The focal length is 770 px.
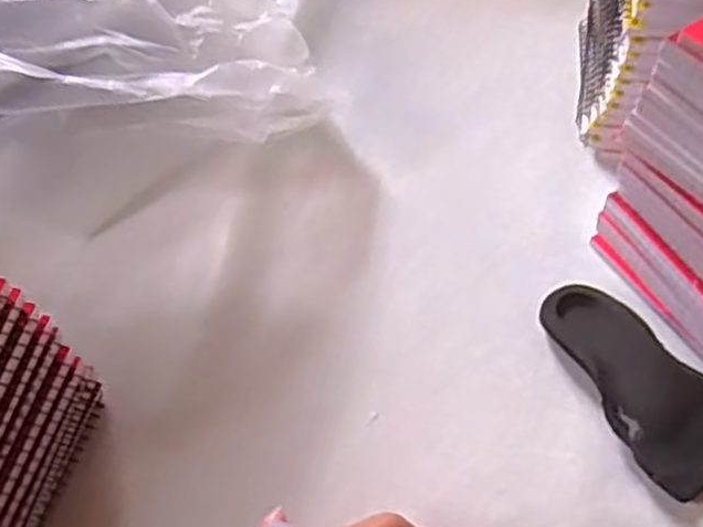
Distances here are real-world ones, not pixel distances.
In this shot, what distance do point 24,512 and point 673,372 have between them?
328 mm

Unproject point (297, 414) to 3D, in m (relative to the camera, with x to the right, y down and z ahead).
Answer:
(-0.029, 0.081, 0.417)

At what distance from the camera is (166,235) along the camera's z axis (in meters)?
0.489

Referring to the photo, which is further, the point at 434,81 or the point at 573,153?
the point at 434,81

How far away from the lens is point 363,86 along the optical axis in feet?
1.836

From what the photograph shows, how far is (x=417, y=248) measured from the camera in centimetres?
47.7

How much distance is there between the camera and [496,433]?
409 millimetres

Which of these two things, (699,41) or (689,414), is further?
(689,414)

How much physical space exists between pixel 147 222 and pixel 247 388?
139mm

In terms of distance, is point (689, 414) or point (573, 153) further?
point (573, 153)

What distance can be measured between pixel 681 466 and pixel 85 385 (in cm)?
30.0

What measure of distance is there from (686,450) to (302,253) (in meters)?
0.235

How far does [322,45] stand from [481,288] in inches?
9.45

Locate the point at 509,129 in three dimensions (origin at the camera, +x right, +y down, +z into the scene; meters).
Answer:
(0.107, -0.092, 0.533)

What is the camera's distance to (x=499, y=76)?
1.848ft

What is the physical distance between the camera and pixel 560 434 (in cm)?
40.6

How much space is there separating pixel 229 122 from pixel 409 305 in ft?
0.585

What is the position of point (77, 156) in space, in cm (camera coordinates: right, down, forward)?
(-16.8, -6.6, 46.8)

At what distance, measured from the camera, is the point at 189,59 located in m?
0.454

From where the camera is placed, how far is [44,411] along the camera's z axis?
1.194ft

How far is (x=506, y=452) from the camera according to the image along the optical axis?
0.403 meters

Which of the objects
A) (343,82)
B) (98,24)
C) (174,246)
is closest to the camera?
(98,24)

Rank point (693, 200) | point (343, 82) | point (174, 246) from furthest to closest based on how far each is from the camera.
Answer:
point (343, 82)
point (174, 246)
point (693, 200)
